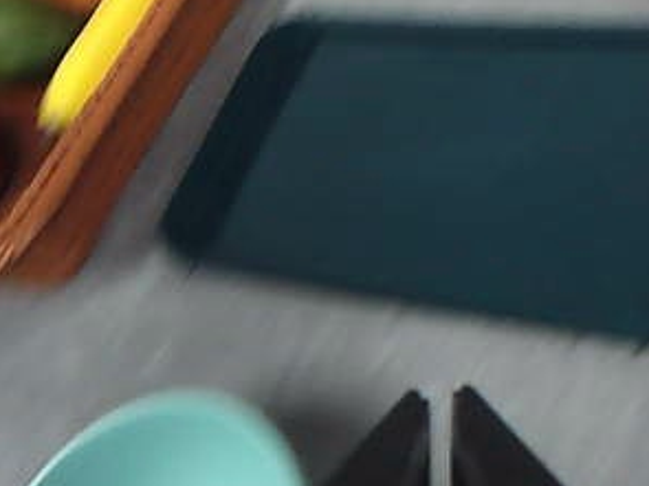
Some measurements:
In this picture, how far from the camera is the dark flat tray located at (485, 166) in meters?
About 0.438 m.
